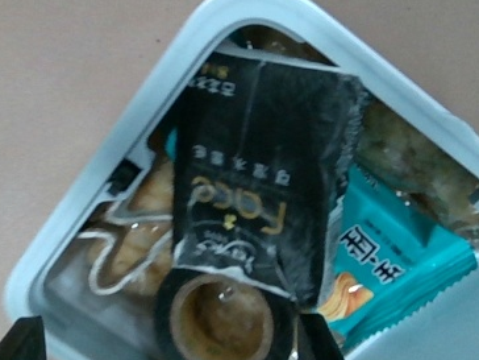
> From fingertips to the teal packet at (399, 260), what's the distance? A rough figure will do.
approx. 8cm
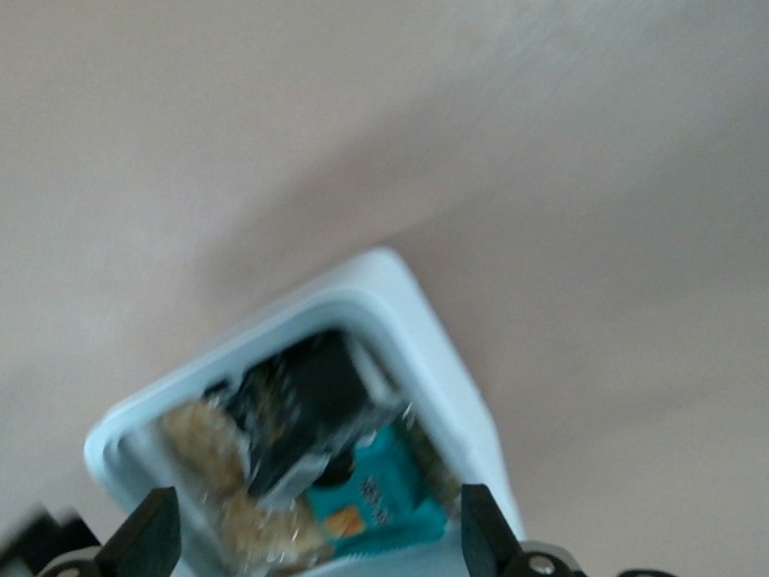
> From fingertips to the teal packet at (383, 509), what's the distance? A rough figure will do.
approx. 7cm
